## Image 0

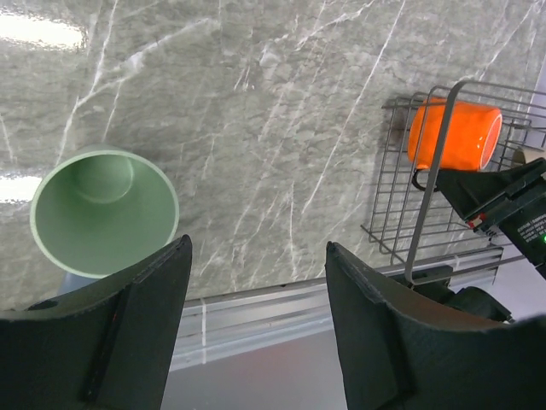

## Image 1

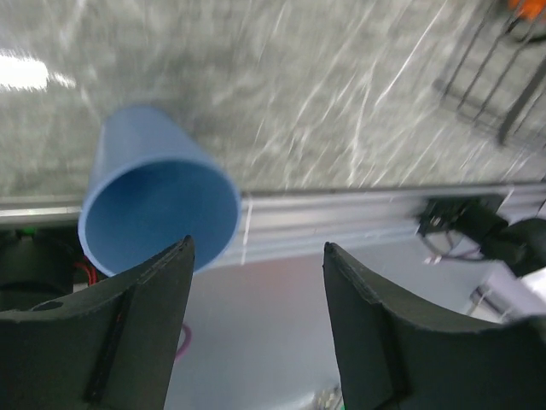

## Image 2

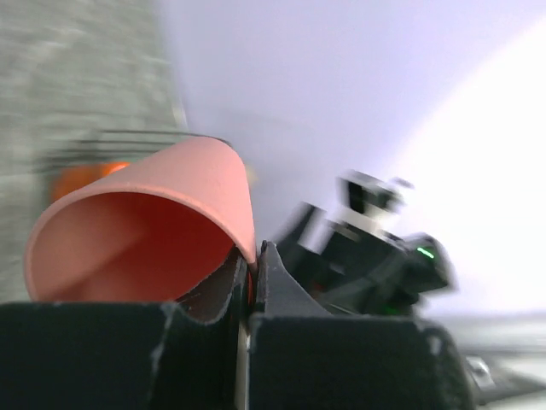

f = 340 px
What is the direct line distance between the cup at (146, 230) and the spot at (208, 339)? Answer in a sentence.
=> I get 5.8 inches.
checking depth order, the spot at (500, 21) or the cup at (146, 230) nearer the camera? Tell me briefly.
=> Going with the cup at (146, 230).
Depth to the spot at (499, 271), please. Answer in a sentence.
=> It's about 32.1 inches away.
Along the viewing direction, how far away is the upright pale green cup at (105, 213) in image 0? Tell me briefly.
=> Estimated at 12.2 inches.
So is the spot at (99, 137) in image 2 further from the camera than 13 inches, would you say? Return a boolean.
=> true
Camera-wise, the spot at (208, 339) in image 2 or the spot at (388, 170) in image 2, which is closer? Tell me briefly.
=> Should be the spot at (208, 339) in image 2.
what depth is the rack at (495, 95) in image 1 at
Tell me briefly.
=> About 17.7 inches.
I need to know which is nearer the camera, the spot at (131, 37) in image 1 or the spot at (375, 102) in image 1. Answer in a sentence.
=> The spot at (131, 37) in image 1 is nearer the lens.
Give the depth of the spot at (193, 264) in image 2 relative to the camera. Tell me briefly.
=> 7.1 inches.
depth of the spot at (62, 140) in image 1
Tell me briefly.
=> 10.1 inches.
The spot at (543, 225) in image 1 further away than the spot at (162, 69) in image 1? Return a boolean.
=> true
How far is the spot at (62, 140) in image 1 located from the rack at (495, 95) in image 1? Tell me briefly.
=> Close to 20.3 inches.
